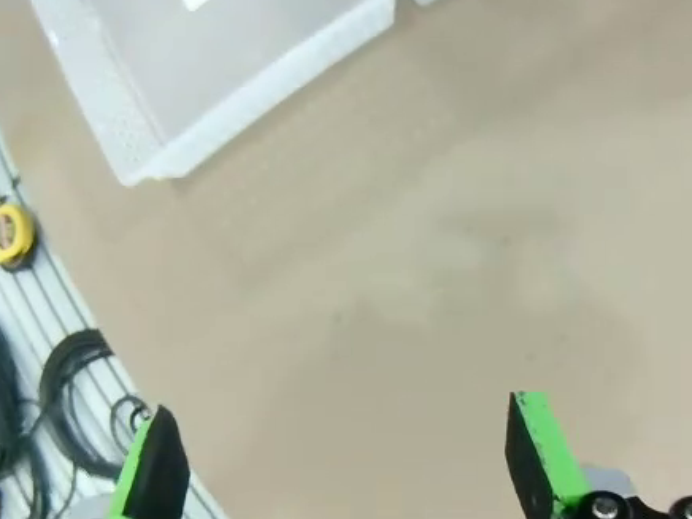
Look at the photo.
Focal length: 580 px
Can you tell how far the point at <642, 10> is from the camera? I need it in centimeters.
Roughly 33.1 centimeters.
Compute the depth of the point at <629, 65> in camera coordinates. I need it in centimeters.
33.7 centimeters.
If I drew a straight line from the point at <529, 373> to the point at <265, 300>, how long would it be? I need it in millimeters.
Approximately 190 millimeters.
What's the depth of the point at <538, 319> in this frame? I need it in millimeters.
365 millimeters.
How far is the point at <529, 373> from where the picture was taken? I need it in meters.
Depth: 0.363 meters.
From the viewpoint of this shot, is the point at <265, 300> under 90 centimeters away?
Yes
